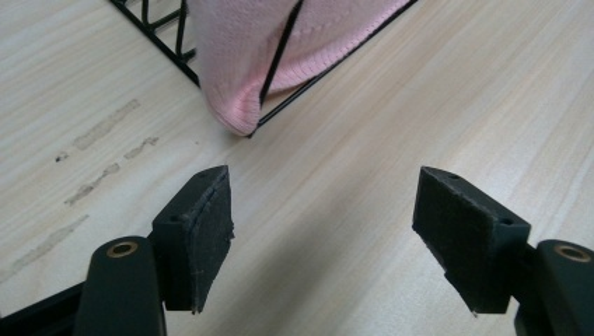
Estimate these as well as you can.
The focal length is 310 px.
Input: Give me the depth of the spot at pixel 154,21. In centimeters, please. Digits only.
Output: 19
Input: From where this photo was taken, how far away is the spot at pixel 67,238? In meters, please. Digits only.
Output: 0.14
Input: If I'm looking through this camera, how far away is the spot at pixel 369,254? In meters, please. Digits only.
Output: 0.15
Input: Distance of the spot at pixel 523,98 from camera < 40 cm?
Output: yes
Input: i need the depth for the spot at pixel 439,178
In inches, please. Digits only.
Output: 4
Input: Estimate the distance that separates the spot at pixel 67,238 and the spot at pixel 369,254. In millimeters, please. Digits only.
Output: 142
